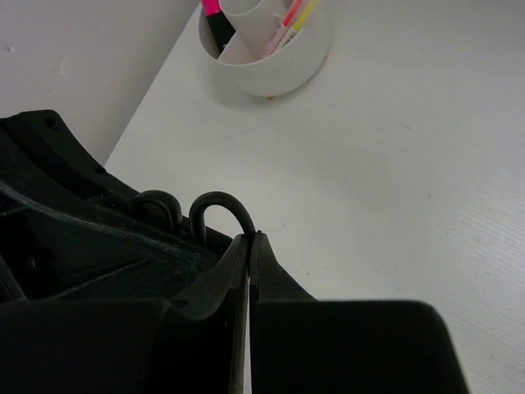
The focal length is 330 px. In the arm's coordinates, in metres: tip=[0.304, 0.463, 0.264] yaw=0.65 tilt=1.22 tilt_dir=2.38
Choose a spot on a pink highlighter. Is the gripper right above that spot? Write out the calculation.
Pink highlighter: at (277, 36)
Spot straight below the gripper: (344, 276)
Offset right in the picture ≈ -0.031 m
Offset up in the picture ≈ 0.243 m
Picture right, in the arm's axes = (cos(yaw), sin(yaw)) = (cos(0.65), sin(0.65)) = (0.796, 0.605)
Picture up, in the arm's axes = (-sin(yaw), cos(yaw)) = (-0.605, 0.796)
Move = offset right × picture right + offset up × picture up = -0.031 × (0.796, 0.605) + 0.243 × (-0.605, 0.796) = (-0.172, 0.175) m
Target = tip + move = (0.304, 0.463) + (-0.172, 0.175) = (0.132, 0.638) m
Length of the move = √((-0.172)² + 0.175²) = 0.245 m
Lined up (within 0.02 m)? 0.245 ≥ 0.02, so no
